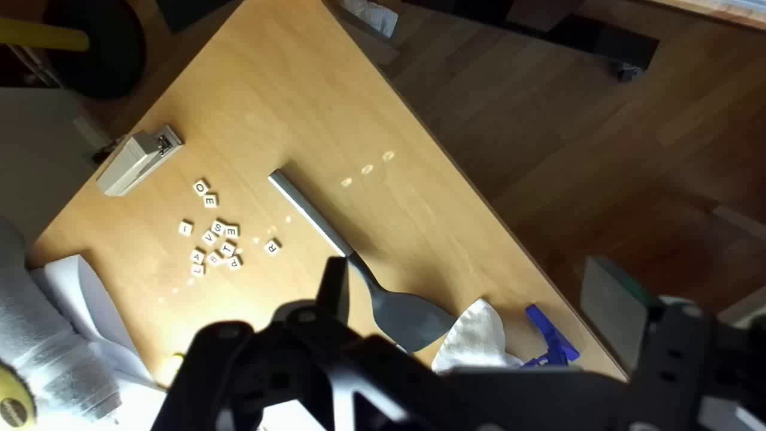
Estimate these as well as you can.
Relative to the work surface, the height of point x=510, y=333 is 0.0 centimetres.
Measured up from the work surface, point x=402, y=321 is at 2.3 centimetres.
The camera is 58.0 centimetres above the work surface.
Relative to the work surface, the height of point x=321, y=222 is 1.9 centimetres.
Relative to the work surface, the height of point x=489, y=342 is 3.6 centimetres.
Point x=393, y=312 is 3.3 centimetres above the work surface.
